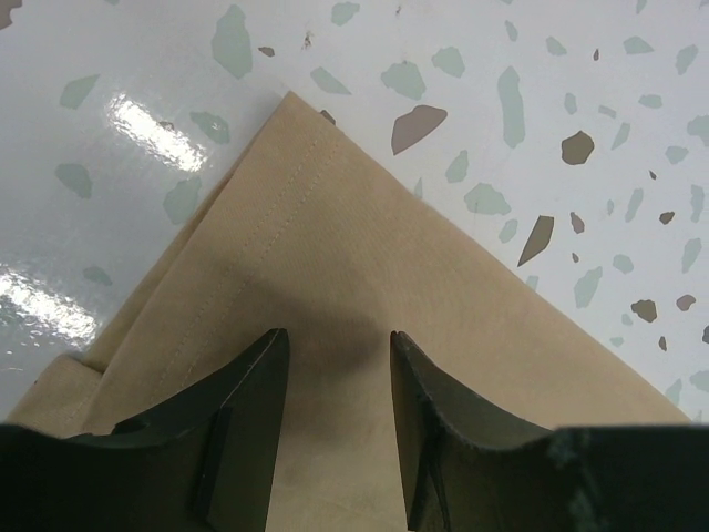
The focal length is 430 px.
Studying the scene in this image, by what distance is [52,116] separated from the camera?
12.7cm

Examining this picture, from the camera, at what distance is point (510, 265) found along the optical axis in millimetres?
185

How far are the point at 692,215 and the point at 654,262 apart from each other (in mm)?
35

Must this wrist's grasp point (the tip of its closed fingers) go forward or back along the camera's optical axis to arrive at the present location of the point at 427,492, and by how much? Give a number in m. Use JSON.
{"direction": "back", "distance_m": 0.073}

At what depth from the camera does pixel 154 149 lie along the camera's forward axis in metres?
0.14

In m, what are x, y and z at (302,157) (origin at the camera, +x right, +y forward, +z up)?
(-0.020, 0.149, 0.039)

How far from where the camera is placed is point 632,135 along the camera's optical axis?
20.1 cm

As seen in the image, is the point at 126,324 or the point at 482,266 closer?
the point at 126,324

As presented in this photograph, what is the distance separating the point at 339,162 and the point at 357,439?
0.10 metres

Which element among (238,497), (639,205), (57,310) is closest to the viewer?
(238,497)

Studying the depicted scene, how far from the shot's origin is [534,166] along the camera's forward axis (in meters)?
0.18

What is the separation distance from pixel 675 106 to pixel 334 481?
0.23 meters

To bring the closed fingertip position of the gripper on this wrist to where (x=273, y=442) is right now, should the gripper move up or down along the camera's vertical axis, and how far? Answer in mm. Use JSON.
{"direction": "down", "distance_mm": 23}

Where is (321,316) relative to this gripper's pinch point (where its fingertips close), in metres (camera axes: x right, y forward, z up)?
(-0.006, 0.009, 0.007)

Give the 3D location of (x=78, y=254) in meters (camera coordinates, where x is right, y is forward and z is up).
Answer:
(-0.088, 0.132, 0.005)

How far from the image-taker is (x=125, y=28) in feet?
0.43

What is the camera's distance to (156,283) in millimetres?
141

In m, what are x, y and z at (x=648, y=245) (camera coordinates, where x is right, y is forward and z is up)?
(0.142, 0.211, 0.012)

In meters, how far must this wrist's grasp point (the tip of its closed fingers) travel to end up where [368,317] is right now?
0.02

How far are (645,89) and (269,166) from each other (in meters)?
0.18

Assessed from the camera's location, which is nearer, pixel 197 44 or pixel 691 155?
pixel 197 44

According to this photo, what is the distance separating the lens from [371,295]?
163mm

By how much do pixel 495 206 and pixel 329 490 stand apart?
5.21 inches

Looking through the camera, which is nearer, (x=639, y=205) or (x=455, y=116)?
(x=455, y=116)

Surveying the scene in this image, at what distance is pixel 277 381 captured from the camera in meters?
0.12

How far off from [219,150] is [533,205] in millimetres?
129

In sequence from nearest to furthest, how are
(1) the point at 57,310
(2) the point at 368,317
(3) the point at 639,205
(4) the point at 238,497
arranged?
(4) the point at 238,497
(1) the point at 57,310
(2) the point at 368,317
(3) the point at 639,205
